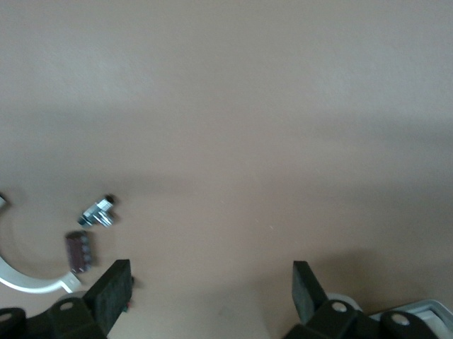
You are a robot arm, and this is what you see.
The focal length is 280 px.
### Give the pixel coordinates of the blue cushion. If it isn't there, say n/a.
n/a

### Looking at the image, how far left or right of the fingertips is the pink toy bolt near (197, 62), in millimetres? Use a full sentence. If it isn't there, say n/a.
n/a

